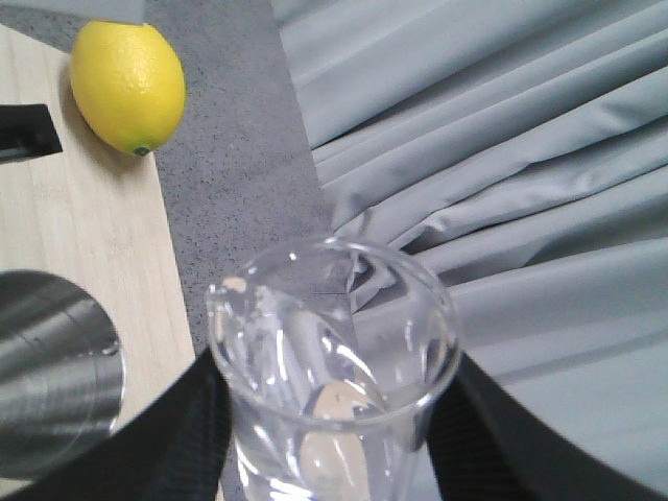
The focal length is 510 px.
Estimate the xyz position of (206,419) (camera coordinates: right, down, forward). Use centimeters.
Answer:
(-2.3, 3.1, 8.9)

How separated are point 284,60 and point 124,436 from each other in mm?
700

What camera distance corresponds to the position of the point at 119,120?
29.2 centimetres

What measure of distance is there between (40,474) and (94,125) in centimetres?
23.8

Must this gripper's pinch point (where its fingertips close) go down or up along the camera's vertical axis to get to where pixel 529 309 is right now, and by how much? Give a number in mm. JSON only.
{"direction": "down", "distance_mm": 46}

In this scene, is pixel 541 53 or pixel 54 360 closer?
pixel 54 360

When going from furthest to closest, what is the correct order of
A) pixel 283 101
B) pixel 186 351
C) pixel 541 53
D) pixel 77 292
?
pixel 283 101, pixel 541 53, pixel 186 351, pixel 77 292

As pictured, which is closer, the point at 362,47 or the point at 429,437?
the point at 429,437

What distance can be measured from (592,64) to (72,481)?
23.60 inches

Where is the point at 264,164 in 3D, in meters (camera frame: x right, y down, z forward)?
(-0.080, -0.082, 0.560)

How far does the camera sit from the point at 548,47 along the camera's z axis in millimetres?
603

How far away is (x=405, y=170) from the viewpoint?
63.5 cm

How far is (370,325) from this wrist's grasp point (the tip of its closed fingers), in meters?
0.014

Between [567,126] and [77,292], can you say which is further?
[567,126]

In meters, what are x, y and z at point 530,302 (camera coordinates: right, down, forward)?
(0.212, 0.069, 0.565)

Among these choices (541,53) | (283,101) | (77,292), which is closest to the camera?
(77,292)

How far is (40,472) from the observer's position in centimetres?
10.9

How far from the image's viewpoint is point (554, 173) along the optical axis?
55.9cm

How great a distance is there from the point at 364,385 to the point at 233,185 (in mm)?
386

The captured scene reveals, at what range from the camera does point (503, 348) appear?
1.963 feet

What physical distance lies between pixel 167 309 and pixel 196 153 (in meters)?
0.170

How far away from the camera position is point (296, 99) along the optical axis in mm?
711

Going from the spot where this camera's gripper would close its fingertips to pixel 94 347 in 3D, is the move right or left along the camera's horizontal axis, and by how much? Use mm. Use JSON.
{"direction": "left", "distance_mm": 64}

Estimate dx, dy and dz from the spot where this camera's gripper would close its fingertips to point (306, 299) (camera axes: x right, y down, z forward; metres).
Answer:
(-0.008, -0.018, 0.002)

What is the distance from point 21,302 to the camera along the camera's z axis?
122 mm

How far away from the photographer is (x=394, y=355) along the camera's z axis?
4.78 inches

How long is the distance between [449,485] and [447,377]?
22 mm
